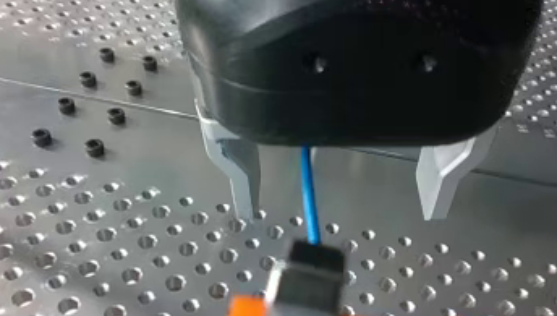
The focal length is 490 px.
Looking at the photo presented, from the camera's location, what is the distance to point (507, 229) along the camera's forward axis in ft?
0.91

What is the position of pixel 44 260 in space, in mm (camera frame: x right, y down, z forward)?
(-107, 47, 231)

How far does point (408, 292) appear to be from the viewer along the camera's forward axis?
0.24 metres

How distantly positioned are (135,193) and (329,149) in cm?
11.9

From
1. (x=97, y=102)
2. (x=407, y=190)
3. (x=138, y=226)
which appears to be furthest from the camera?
(x=97, y=102)

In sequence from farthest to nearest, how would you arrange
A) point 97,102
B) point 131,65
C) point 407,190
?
1. point 131,65
2. point 97,102
3. point 407,190

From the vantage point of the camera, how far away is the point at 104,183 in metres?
0.27

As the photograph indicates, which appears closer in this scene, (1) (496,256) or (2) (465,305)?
(2) (465,305)

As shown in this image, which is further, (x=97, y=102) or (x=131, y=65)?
(x=131, y=65)

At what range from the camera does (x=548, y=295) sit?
0.24 m

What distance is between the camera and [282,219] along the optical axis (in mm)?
263

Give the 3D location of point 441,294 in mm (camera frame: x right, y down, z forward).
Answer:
(81, 67, 239)

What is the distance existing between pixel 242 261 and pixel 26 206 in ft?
0.36

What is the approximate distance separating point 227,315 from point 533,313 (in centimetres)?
15.0

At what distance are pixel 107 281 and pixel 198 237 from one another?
0.152ft

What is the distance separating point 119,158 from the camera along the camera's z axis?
0.930 ft

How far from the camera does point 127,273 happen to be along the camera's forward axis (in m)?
0.23

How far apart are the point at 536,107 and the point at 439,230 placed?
0.555 ft

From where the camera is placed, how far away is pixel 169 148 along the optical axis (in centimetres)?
29.4

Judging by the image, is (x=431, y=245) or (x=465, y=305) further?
(x=431, y=245)

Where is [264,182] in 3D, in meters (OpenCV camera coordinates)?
(-0.008, 0.014, 0.282)

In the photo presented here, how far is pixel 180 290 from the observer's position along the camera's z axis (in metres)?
0.23

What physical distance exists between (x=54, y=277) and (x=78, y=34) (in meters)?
0.21
